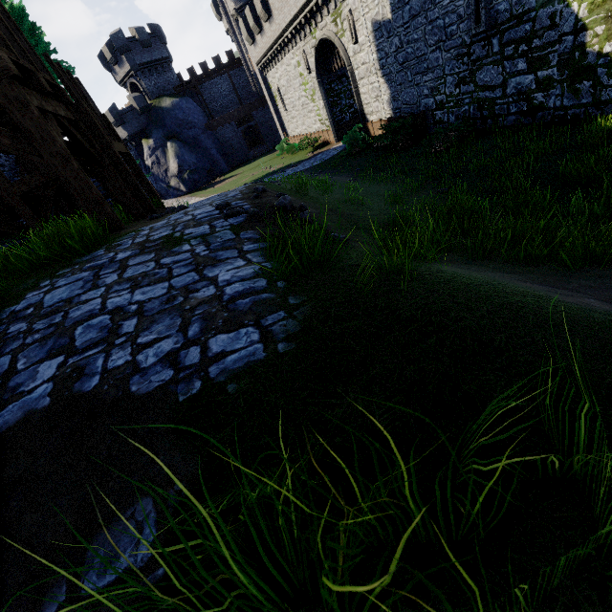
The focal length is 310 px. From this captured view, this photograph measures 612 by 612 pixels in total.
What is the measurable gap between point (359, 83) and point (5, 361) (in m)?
22.8

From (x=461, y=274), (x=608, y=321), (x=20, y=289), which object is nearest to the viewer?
(x=608, y=321)

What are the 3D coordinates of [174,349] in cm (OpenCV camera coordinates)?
(-90, 30, 211)

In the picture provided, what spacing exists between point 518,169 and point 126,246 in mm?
10258

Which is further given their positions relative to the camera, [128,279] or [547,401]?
[128,279]

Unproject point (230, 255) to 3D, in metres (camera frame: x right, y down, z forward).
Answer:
(-0.82, -0.55, 3.35)

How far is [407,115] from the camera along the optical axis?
16703 millimetres

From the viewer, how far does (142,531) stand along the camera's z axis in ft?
4.19

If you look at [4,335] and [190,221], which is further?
[190,221]

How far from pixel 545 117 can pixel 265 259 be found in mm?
13524

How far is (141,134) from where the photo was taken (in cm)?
3906

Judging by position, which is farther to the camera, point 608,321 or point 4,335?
point 4,335

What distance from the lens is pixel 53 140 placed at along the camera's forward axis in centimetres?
527

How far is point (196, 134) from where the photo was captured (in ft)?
126

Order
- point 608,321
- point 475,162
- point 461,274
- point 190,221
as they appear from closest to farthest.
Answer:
point 608,321, point 461,274, point 190,221, point 475,162

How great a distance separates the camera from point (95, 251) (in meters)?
4.39

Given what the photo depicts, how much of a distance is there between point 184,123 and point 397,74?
31.6 metres

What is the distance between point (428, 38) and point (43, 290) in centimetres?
1746

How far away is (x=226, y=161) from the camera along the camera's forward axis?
4084 cm

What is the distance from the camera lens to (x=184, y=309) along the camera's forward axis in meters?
2.50

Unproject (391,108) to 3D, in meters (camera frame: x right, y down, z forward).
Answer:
(4.99, -11.50, 17.83)

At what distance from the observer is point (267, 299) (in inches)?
94.0

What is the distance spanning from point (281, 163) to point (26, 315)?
28.7m
